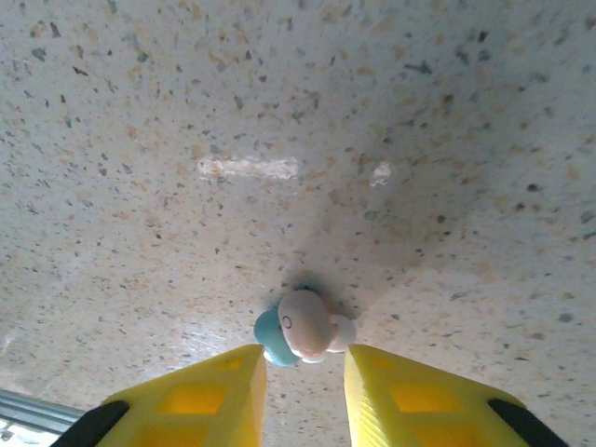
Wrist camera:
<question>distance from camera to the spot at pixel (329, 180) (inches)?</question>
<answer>about 3.7 in</answer>
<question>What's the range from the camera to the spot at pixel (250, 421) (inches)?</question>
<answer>about 2.8 in</answer>
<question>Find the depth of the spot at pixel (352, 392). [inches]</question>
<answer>about 3.2 in</answer>
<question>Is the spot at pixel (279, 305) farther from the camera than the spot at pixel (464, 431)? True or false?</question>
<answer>true</answer>
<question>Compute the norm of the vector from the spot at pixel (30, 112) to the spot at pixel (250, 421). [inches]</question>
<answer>about 4.3 in</answer>
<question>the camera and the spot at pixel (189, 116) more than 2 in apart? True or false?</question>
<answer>true</answer>
